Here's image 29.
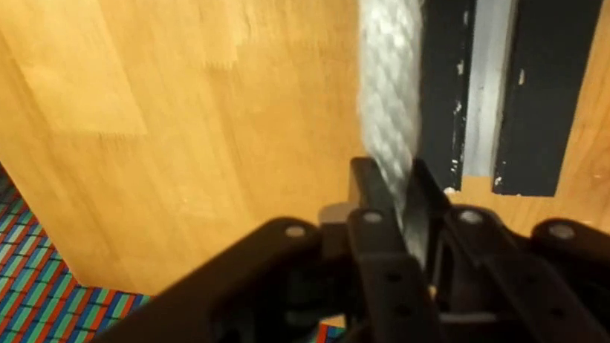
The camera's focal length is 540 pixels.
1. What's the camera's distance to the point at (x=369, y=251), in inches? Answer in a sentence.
I'd say 4.4 in.
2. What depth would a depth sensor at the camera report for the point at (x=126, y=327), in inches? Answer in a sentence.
I'd estimate 3.6 in.
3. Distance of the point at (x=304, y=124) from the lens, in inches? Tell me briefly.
Roughly 13.1 in.
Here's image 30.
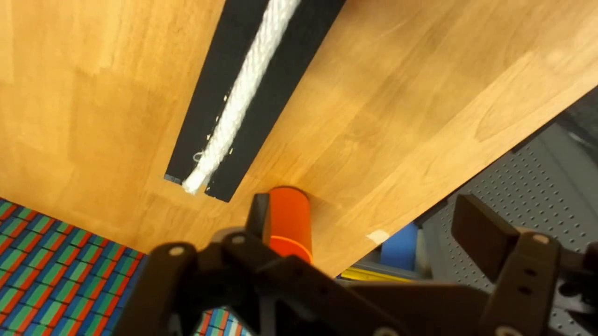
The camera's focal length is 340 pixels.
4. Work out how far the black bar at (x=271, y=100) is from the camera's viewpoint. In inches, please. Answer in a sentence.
It's roughly 10.6 in from the lens.
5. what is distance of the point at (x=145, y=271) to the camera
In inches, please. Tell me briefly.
Roughly 3.9 in from the viewpoint.
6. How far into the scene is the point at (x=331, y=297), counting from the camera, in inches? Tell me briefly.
About 3.2 in.
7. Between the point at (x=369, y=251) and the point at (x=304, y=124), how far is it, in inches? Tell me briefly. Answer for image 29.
Roughly 8.8 in.
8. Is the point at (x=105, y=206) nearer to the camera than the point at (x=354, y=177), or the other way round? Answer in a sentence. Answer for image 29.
The closer one is the point at (x=354, y=177).
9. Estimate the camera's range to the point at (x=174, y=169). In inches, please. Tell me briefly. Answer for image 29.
About 15.4 in from the camera.
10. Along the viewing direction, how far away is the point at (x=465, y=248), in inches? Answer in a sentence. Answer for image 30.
Its depth is about 5.9 in.
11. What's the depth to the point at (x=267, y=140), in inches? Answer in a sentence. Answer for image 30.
I'd say 14.4 in.
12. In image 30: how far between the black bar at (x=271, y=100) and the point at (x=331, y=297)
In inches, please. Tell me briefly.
Just about 8.2 in.
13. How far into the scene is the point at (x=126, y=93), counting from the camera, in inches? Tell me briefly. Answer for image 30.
Depth: 13.7 in.
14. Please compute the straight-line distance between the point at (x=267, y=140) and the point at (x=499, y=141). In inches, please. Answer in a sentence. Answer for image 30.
The distance is about 9.1 in.
